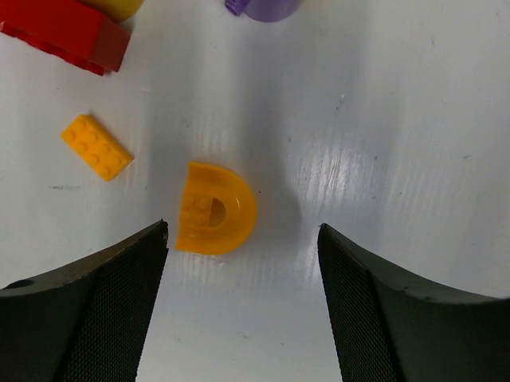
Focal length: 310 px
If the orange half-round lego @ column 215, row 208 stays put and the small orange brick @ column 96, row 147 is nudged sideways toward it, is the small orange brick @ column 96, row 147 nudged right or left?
right
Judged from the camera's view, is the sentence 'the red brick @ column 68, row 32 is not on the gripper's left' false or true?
false
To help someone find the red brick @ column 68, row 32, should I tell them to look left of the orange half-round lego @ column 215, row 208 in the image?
yes
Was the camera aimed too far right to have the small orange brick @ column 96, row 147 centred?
yes
